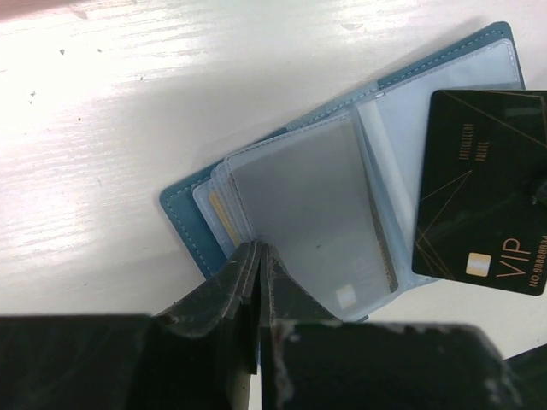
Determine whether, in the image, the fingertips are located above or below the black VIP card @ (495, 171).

Below.

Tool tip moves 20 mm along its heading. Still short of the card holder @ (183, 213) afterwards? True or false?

False.

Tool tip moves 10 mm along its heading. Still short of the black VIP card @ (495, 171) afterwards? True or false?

True.

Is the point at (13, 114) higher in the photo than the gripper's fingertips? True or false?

True.

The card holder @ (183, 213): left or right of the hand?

Left.

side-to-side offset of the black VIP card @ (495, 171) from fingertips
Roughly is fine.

92 mm to the right.

